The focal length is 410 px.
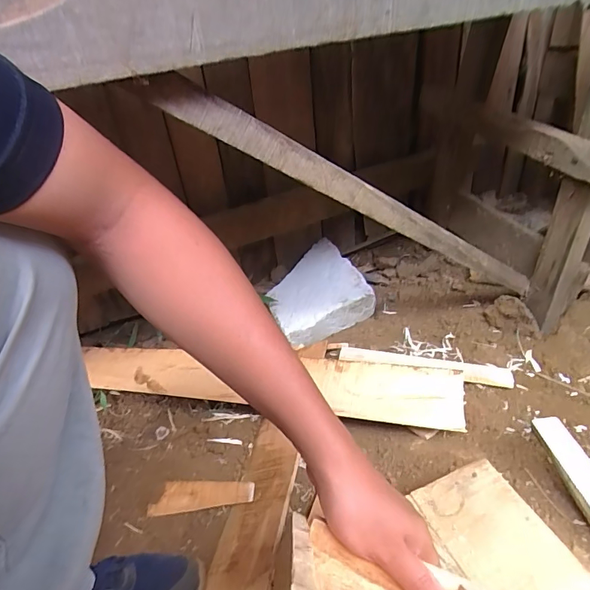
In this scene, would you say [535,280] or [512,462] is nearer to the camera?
[512,462]

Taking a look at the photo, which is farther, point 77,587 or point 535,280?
point 535,280

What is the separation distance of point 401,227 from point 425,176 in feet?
1.305

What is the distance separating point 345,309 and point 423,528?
51.6 centimetres

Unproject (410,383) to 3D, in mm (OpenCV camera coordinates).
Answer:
(169, 129, 601)

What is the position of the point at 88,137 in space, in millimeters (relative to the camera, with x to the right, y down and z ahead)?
(-131, -100, 261)

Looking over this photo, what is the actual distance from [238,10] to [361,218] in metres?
0.680

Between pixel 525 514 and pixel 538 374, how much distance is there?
0.349 meters

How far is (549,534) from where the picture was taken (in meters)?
0.359

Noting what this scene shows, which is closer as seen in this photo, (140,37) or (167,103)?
(140,37)

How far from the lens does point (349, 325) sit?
0.839 m

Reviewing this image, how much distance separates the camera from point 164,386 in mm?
701

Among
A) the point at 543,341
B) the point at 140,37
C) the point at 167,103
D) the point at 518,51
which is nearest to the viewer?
the point at 140,37

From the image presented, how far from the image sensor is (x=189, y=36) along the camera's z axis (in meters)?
0.320

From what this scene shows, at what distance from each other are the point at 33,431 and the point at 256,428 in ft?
1.394

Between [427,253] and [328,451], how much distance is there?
81.5cm

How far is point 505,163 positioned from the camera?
0.972 m

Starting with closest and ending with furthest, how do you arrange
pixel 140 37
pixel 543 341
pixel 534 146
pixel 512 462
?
pixel 140 37 < pixel 512 462 < pixel 534 146 < pixel 543 341

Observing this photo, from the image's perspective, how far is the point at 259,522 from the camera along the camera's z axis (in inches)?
19.71

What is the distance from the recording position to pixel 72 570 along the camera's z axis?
0.382 m

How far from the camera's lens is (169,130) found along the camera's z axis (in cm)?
74.9

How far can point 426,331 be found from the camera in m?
0.802

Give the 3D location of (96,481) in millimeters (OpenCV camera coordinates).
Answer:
(-182, 172, 379)
